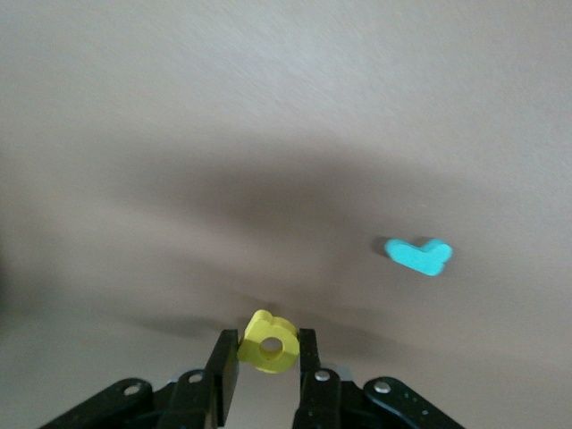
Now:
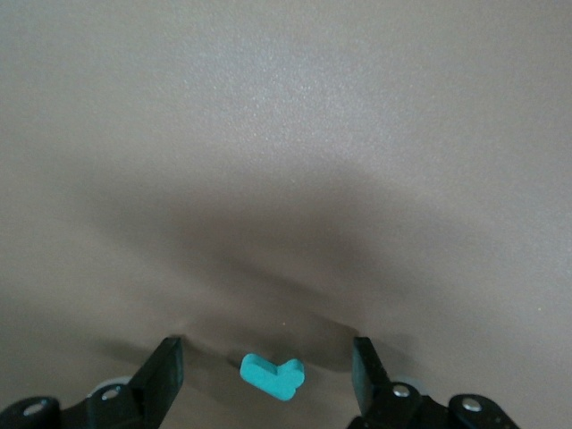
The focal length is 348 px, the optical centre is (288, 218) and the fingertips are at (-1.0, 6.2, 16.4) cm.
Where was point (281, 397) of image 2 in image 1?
[430, 272]
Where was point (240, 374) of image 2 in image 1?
[390, 257]
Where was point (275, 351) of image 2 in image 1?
[413, 234]
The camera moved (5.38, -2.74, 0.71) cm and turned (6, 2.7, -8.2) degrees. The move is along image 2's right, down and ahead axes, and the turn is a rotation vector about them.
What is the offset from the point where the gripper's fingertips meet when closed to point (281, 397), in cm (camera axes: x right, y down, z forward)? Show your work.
In image 1: (430, 272)
Lens distortion: small
Corrected for the turn = (430, 272) rotated by (-6, -2.7, 8.2) degrees = (403, 328)
Disparity in x = 403 - 281 = 122 px
Pixels from centre = 403 - 288 = 115 px
Depth = (focal length · move right - pixels from centre · move ahead) / disparity = (348 · 5.38 - 115 · 0.71) / 122 = (1872.24 - 81.65) / 122 = 1790.59 / 122 = 14.7 cm
Right of the camera = (x - centre x) · depth / focal length = (281 - 288) · 14.7 / 348 = -0.3 cm
Down from the camera = (y - centre y) · depth / focal length = (397 - 218) · 14.7 / 348 = 7.6 cm
Offset = (right, down, depth) - fingertips = (-0.3, 7.6, 14.7) - (-1.0, 6.2, 16.4) = (0.7, 1.4, -1.7) cm
Between the fingers? maybe
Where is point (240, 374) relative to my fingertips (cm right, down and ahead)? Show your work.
In image 1: (390, 257)
Lens distortion: small
Corrected for the turn = (390, 257) rotated by (-6, -2.7, 8.2) degrees = (365, 307)
Disparity in x = 365 - 240 = 125 px
Pixels from centre = 365 - 288 = 77 px
Depth = (focal length · move right - pixels from centre · move ahead) / disparity = (348 · 5.38 - 77 · 0.71) / 125 = (1872.24 - 54.67) / 125 = 1817.57 / 125 = 14.5 cm
Right of the camera = (x - centre x) · depth / focal length = (240 - 288) · 14.5 / 348 = -2.0 cm
Down from the camera = (y - centre y) · depth / focal length = (374 - 218) · 14.5 / 348 = 6.5 cm
Offset = (right, down, depth) - fingertips = (-2.0, 6.5, 14.5) - (-1.0, 6.2, 16.4) = (-1.0, 0.3, -1.9) cm
Between the fingers? yes
